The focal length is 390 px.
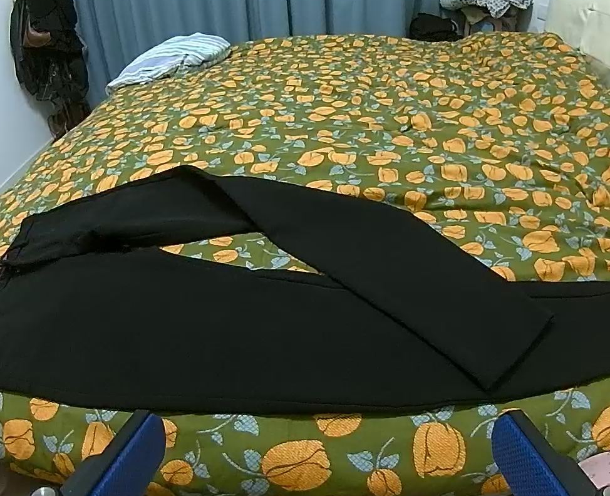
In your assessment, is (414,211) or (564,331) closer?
(564,331)

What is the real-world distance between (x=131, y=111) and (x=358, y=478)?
908 millimetres

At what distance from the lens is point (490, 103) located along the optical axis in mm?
744

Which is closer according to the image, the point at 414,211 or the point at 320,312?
the point at 320,312

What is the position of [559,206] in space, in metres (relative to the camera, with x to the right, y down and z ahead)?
(0.342, -0.068, 0.444)

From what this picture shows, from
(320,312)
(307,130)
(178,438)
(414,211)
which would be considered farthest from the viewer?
(307,130)

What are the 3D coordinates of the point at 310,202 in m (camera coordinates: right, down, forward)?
(0.007, -0.052, 0.442)

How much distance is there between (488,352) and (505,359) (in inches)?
0.67

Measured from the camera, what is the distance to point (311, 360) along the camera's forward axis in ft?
0.992

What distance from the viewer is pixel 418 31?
2114 millimetres

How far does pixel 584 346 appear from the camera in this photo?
296 mm

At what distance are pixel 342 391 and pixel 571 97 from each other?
2.553 ft

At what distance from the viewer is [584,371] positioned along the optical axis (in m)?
0.278

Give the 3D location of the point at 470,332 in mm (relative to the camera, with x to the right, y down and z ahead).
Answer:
(141, 69, 303)

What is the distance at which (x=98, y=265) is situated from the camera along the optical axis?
39.7 centimetres

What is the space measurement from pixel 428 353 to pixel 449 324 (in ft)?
0.111

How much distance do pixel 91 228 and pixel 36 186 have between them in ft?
0.926

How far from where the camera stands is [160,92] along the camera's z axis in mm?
938

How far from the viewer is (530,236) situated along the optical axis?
40.6 cm

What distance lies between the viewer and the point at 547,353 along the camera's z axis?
292 millimetres

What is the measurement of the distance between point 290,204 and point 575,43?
1.325 m

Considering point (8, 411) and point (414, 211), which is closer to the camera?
point (8, 411)

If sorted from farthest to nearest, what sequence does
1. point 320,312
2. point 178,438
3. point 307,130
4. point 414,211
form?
point 307,130
point 414,211
point 320,312
point 178,438
